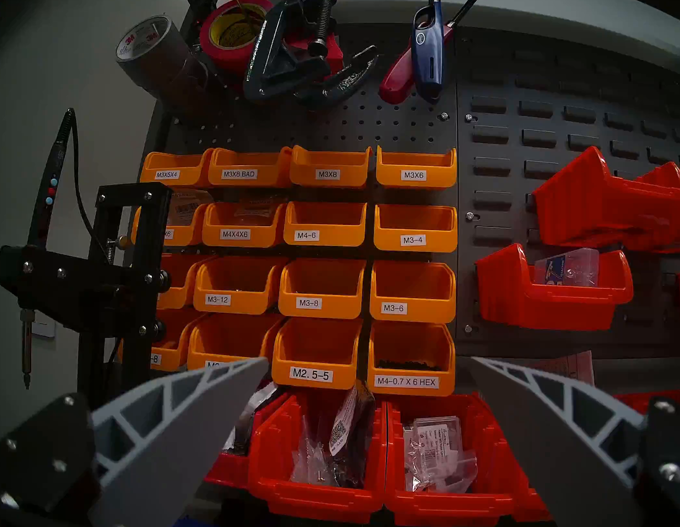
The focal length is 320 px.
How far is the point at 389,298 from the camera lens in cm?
33.0

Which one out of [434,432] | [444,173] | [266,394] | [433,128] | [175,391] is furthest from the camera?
[433,128]

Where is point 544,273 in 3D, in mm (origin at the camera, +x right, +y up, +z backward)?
(233, -10, -332)

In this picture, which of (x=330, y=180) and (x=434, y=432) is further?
(x=330, y=180)

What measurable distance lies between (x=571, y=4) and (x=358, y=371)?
0.914 m

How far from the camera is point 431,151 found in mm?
435

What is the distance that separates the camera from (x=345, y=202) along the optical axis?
42.2 cm

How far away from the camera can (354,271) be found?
38.4 centimetres

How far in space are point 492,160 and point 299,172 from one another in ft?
0.881

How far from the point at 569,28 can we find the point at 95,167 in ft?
3.560

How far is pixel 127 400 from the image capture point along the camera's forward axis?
0.070 metres

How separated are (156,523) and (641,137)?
67.0 centimetres

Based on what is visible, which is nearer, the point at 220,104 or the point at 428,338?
the point at 428,338

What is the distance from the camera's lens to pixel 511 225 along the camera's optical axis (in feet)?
1.316

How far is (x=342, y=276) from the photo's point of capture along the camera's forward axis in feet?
1.279

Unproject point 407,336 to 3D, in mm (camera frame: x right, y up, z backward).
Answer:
(81, -88, -372)

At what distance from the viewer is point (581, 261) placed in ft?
0.867

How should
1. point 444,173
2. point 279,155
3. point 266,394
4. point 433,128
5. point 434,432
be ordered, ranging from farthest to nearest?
1. point 433,128
2. point 279,155
3. point 444,173
4. point 266,394
5. point 434,432

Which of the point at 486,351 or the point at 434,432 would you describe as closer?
the point at 434,432

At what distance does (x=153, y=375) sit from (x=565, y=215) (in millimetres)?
522

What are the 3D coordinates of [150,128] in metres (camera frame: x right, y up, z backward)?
(-0.317, 0.225, -0.504)

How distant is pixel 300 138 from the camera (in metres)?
0.467

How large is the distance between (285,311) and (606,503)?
32.0 centimetres
